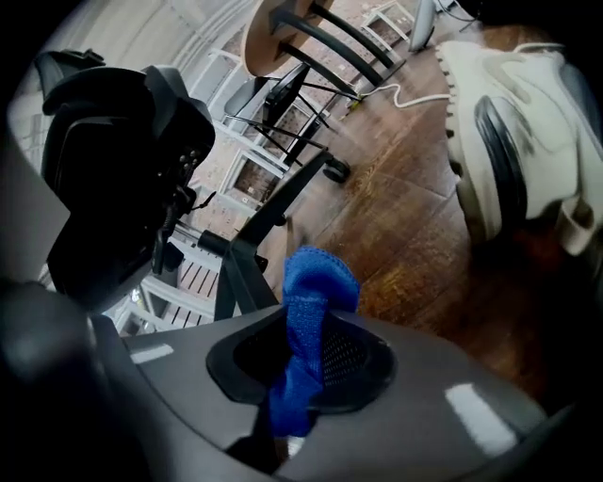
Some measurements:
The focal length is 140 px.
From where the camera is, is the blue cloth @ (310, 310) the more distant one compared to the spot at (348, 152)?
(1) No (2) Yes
(1)
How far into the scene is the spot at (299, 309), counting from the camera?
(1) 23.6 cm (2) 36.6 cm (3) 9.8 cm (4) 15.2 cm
(3)
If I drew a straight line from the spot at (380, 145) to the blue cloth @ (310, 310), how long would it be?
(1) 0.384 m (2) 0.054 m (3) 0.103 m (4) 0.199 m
(1)
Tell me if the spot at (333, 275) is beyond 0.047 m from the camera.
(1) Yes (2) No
(1)
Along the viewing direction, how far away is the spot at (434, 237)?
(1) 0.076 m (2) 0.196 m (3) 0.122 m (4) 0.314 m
(3)
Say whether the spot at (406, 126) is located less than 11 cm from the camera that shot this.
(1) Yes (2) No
(2)
